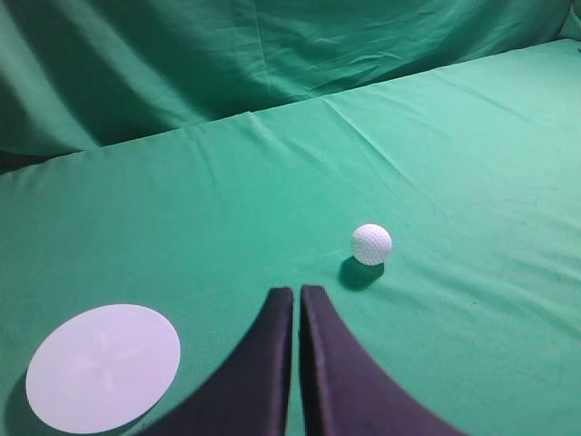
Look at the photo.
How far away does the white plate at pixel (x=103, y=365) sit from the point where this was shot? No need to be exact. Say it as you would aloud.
Thirteen inches

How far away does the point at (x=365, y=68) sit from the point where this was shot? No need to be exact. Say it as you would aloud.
Twenty-seven inches

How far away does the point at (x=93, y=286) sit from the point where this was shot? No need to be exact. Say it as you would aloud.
Sixteen inches

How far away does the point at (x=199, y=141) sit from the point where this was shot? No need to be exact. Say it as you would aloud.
Twenty-three inches

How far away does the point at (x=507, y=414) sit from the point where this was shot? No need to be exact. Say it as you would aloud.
Twelve inches

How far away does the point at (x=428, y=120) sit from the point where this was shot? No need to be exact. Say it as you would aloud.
Twenty-four inches

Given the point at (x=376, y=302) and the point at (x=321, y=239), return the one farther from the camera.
The point at (x=321, y=239)

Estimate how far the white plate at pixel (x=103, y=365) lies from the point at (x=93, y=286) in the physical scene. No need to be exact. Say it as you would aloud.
Four inches

